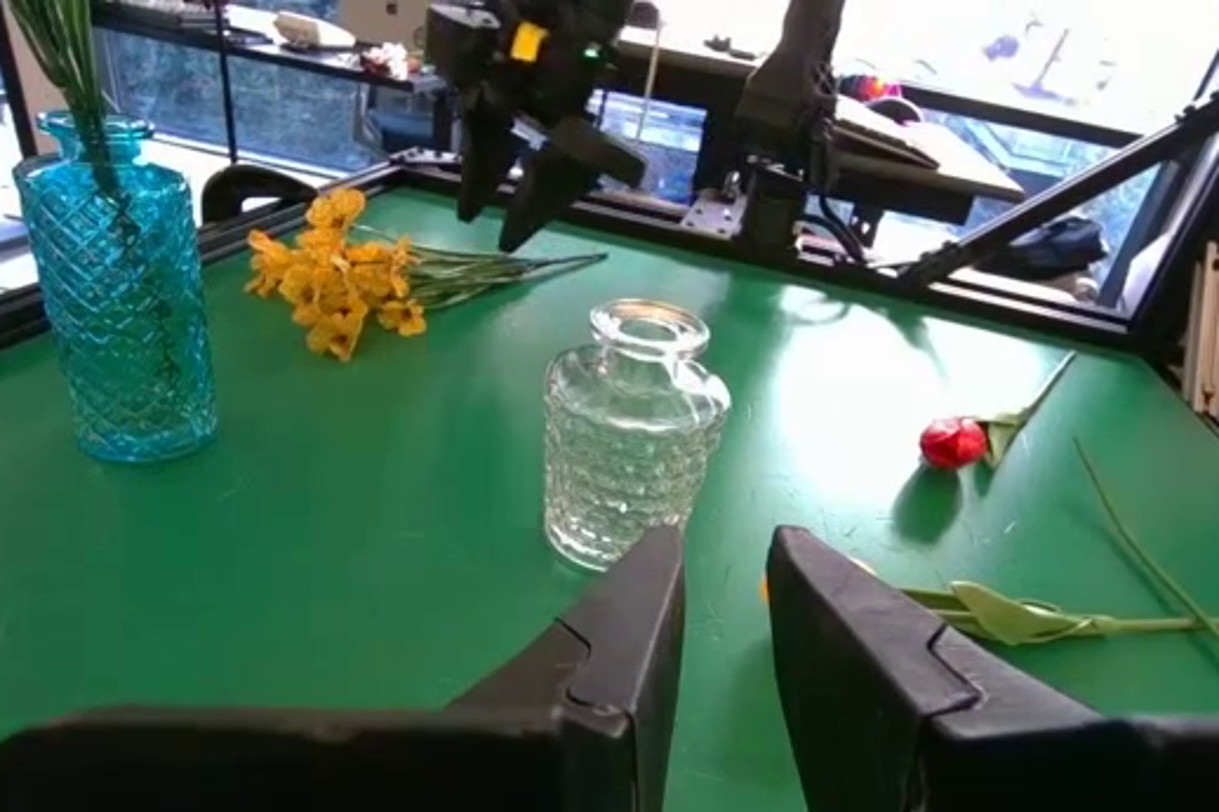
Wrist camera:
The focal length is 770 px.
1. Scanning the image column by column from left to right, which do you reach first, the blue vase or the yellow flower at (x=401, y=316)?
the blue vase
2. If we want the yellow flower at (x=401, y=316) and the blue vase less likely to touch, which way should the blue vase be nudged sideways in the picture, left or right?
left
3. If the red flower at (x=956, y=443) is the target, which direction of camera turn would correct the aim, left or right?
right
